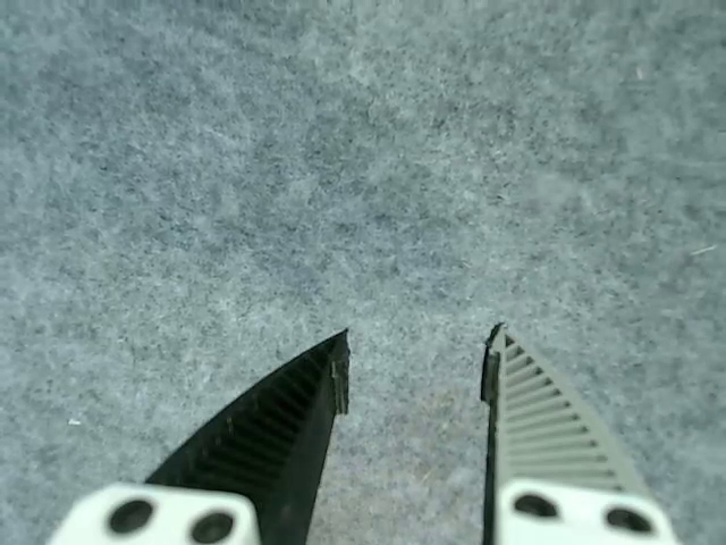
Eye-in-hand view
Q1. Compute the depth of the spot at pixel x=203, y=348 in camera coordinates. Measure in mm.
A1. 142 millimeters

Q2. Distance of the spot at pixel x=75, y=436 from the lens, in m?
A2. 0.146 meters

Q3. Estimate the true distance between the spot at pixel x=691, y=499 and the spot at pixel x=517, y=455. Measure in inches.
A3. 4.0 inches

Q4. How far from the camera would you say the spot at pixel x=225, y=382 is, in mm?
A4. 144 millimeters

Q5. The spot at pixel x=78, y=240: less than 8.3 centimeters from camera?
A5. no

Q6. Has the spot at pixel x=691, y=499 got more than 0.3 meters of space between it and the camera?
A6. no

